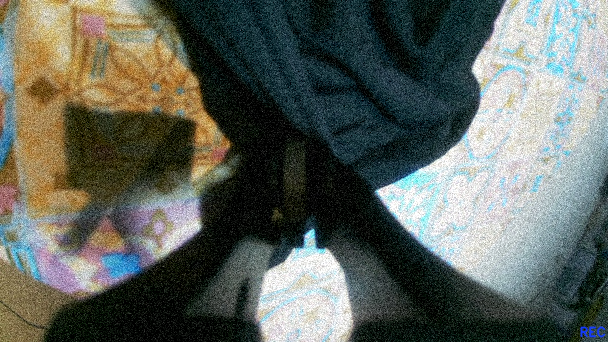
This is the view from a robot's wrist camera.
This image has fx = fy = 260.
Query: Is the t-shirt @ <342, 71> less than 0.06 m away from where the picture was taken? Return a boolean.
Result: false
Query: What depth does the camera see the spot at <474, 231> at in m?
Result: 0.31 m
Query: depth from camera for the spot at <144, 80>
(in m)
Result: 0.10 m
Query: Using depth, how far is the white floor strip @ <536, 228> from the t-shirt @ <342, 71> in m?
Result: 0.53 m
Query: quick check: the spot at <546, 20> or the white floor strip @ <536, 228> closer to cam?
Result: the spot at <546, 20>
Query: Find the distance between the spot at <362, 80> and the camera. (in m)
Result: 0.12 m
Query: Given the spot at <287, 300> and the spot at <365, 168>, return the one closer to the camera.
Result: the spot at <365, 168>
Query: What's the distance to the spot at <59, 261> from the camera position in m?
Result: 0.11 m
